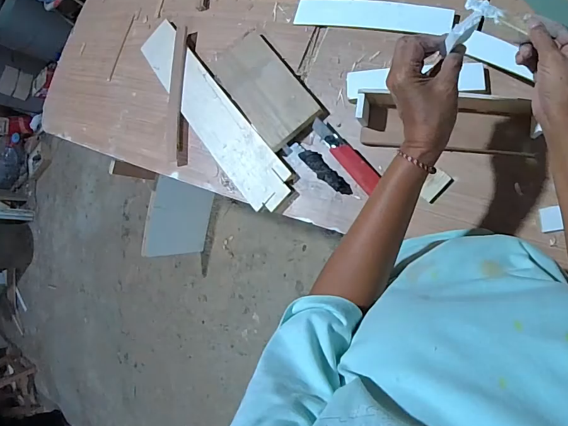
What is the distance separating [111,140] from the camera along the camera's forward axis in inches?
31.39

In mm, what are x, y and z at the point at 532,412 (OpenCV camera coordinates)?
(132, 118, 167)

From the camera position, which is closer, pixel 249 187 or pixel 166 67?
pixel 249 187

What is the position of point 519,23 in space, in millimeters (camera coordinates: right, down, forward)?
(212, -192, 295)

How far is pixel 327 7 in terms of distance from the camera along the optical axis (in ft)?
1.96

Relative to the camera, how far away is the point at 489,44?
48.5 centimetres

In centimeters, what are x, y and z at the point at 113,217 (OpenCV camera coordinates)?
(-88.8, 1.7, 184.4)

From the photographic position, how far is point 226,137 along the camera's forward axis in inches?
24.91

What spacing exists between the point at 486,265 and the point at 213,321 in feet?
4.53

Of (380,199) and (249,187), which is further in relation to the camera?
(249,187)

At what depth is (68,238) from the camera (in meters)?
2.03

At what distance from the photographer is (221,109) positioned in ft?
2.11

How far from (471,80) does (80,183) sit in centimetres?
202.0

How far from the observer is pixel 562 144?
0.28m

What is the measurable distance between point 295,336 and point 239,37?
0.56 meters

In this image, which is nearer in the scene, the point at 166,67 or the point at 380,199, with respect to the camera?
the point at 380,199

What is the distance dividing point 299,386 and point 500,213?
0.39 metres

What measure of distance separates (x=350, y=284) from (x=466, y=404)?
17.2 centimetres

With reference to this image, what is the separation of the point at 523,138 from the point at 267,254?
3.636ft

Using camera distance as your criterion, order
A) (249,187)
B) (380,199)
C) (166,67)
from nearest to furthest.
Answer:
(380,199) → (249,187) → (166,67)

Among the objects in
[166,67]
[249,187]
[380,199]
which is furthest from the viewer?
[166,67]

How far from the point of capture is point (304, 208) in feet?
1.95

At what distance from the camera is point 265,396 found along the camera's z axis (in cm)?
24.7
